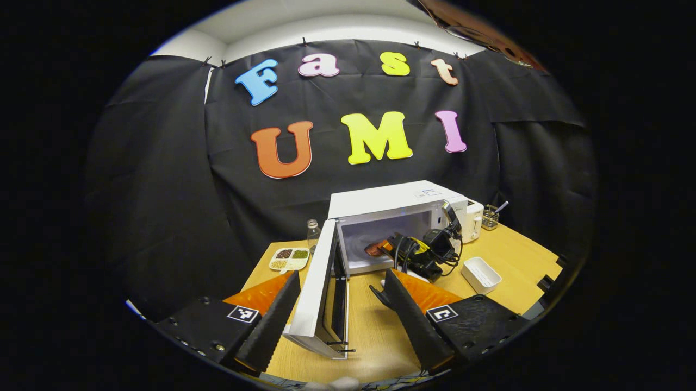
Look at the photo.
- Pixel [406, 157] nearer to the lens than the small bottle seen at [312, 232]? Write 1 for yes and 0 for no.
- 0
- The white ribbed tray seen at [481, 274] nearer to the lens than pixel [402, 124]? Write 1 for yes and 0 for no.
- 1
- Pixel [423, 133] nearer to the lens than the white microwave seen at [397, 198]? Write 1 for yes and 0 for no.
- 0
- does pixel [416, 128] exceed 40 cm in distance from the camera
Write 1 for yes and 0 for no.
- 1
